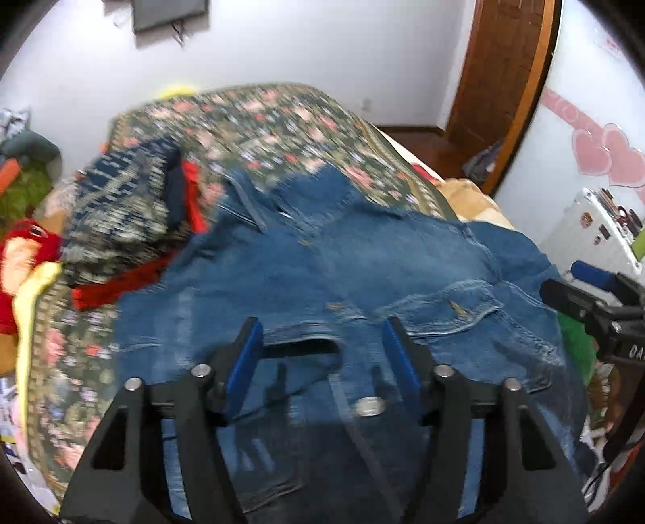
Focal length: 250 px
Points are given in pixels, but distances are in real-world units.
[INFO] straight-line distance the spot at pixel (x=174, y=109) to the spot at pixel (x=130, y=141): 16.7 cm
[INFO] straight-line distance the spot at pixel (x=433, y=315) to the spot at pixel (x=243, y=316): 17.9 cm
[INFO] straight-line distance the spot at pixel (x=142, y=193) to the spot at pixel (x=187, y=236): 9.0 cm
